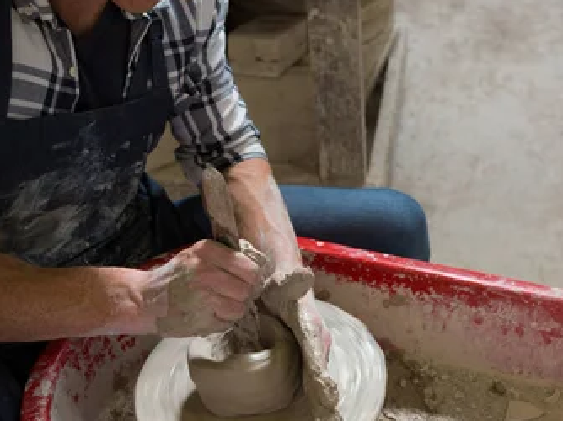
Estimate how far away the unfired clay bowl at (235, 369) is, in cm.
133.3
